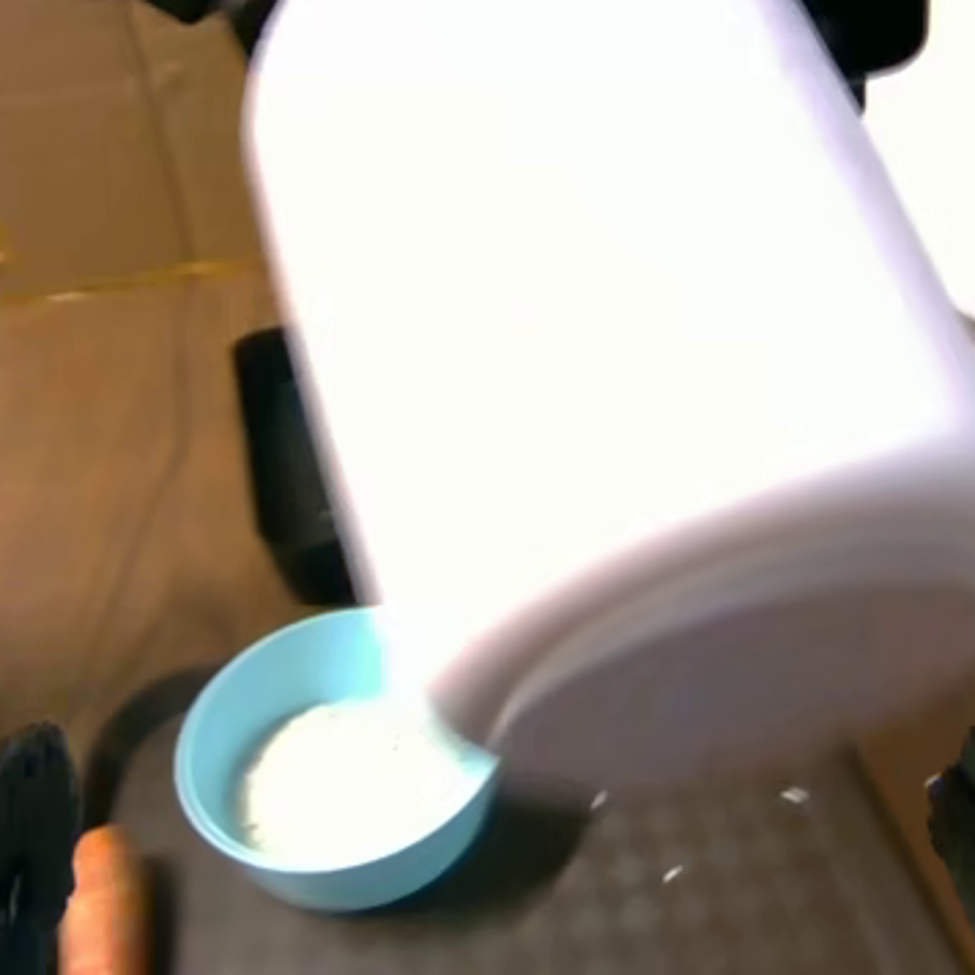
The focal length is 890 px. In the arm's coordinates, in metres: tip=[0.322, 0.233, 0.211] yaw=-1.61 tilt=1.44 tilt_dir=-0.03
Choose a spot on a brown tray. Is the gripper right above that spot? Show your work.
Brown tray: at (740, 877)
Spot straight below the gripper: (496, 804)
Error right in the picture ≈ 0.063 m
Error up in the picture ≈ 0.131 m (as if seen from straight overhead; perspective puts the point's pixel below the landing spot)
Picture right, in the arm's axes = (cos(yaw), sin(yaw)) = (cos(-1.61), sin(-1.61)) = (-0.039, -0.999)
Picture up, in the arm's axes = (-sin(yaw), cos(yaw)) = (0.999, -0.039)
Move = error right × picture right + error up × picture up = 0.063 × (-0.039, -0.999) + 0.131 × (0.999, -0.039) = (0.128, -0.068) m
Goal = tip + move = (0.322, 0.233) + (0.128, -0.068) = (0.450, 0.165) m
Length of the move = √(0.128² + (-0.068)²) = 0.145 m
Lined up (within 0.02 m)? 0.145 ≥ 0.02, so no
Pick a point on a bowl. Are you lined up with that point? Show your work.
Bowl: at (316, 664)
Spot straight below the gripper: (496, 804)
Error right in the picture ≈ -0.098 m
Error up in the picture ≈ 0.216 m
Picture right, in the arm's axes = (cos(yaw), sin(yaw)) = (cos(-1.61), sin(-1.61)) = (-0.039, -0.999)
Picture up, in the arm's axes = (-sin(yaw), cos(yaw)) = (0.999, -0.039)
Move = error right × picture right + error up × picture up = -0.098 × (-0.039, -0.999) + 0.216 × (0.999, -0.039) = (0.220, 0.089) m
Goal = tip + move = (0.322, 0.233) + (0.220, 0.089) = (0.542, 0.322) m
Length of the move = √(0.220² + 0.089²) = 0.237 m
Lined up (within 0.02 m)? 0.237 ≥ 0.02, so no
